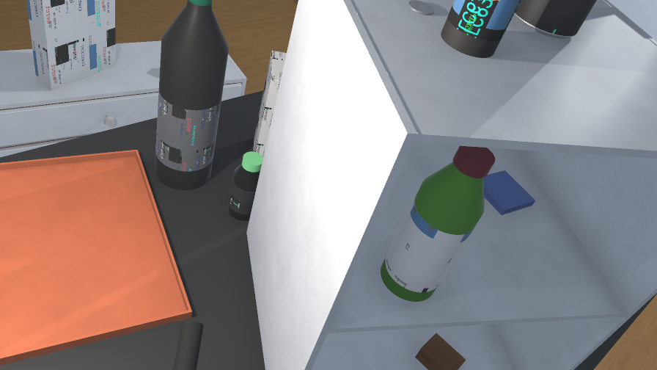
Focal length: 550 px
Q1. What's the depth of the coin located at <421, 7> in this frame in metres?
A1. 0.472 m

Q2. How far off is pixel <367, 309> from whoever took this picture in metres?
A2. 0.498 m

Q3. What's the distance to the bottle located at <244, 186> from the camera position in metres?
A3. 0.794 m

